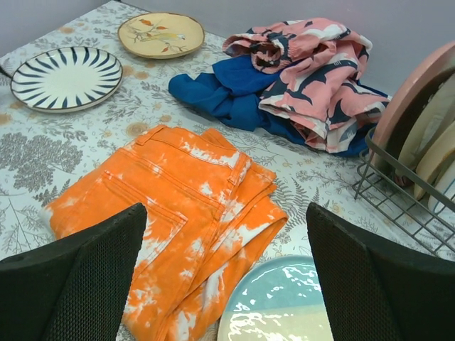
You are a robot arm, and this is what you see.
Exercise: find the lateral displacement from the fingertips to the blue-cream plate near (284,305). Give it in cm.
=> right by 7.0 centimetres
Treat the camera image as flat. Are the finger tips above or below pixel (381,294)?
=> above
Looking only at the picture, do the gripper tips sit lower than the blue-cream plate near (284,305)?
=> no
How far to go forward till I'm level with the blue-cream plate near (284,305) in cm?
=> ~1.3 centimetres
